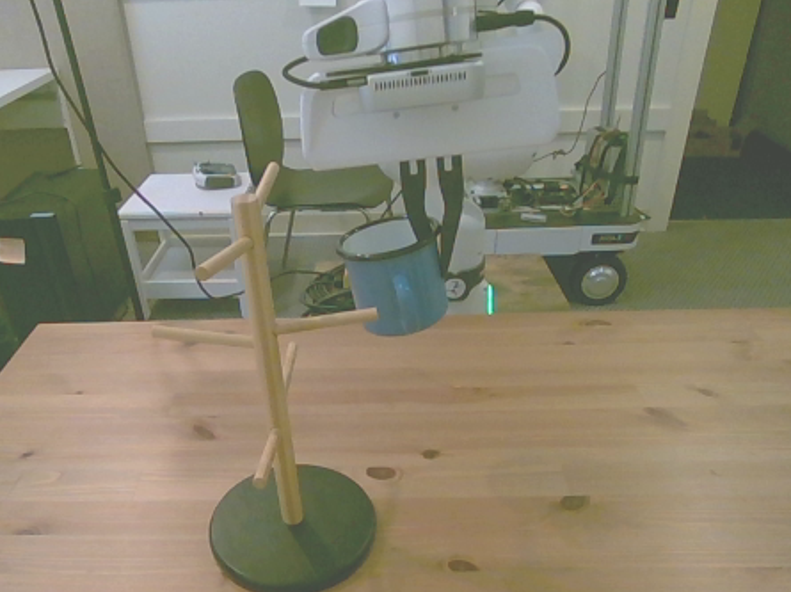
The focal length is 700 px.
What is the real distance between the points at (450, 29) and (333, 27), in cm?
8.5
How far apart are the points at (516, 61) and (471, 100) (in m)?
0.041
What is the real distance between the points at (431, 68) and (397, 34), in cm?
3.5
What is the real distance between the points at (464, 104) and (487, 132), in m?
0.028
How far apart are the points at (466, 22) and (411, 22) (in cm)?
4.2
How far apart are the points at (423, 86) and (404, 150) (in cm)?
4.8
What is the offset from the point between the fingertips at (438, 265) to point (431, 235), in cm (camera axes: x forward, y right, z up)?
-2.1, -0.9, 2.2
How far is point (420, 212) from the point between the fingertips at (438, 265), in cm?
5.2
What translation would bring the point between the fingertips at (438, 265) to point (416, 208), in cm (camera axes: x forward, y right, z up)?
-2.8, -2.1, 4.2
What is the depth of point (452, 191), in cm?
56.3
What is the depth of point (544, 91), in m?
0.518
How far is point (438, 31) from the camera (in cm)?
49.0
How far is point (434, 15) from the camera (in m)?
0.485
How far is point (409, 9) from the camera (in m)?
0.485
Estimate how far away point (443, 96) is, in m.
0.531
